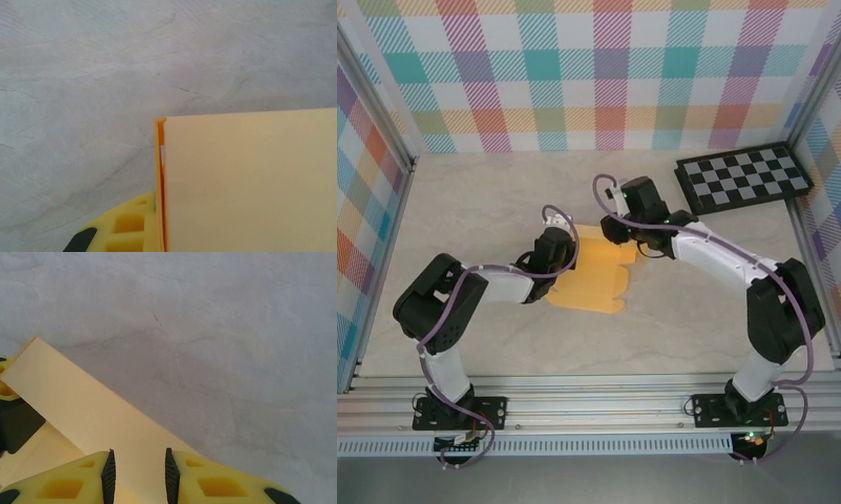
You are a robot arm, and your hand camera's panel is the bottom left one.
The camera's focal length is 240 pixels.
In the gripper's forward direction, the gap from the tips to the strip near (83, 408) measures 6 centimetres.
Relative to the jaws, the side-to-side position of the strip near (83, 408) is 4 centimetres to the left.
